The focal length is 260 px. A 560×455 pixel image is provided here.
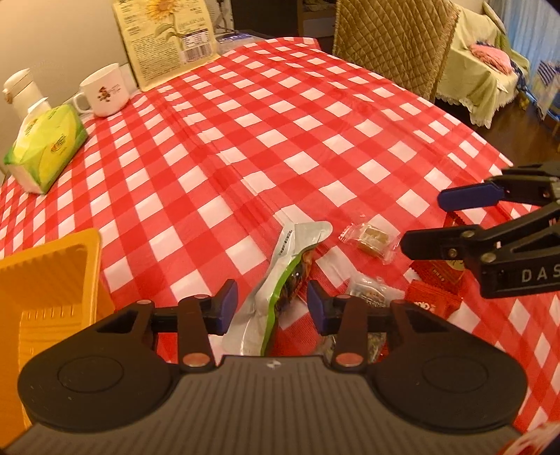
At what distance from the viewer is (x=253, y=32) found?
625 mm

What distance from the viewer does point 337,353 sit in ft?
0.207

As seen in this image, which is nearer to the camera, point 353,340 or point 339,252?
point 353,340

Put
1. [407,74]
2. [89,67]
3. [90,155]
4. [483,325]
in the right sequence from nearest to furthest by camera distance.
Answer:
[483,325], [90,155], [407,74], [89,67]

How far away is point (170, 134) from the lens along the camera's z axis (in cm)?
31.8

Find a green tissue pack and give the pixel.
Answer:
(46,149)

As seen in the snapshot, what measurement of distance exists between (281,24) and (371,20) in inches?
14.64

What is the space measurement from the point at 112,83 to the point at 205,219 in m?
0.347

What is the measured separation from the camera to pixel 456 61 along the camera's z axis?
1.158 m

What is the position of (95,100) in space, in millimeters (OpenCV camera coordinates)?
(-320, -216, 350)

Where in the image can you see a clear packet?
[369,292]

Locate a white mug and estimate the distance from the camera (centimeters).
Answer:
(105, 89), 34.5 centimeters

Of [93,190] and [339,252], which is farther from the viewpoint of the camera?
[93,190]

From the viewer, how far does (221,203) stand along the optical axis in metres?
0.243

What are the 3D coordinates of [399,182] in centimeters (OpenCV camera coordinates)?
(13.1, -4.0, 24.6)

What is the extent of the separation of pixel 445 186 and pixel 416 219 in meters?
0.071

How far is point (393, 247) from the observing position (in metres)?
0.203

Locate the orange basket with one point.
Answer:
[49, 280]

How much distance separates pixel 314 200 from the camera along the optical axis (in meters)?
0.236

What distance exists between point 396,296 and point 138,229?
236mm

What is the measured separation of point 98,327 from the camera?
0.226 feet
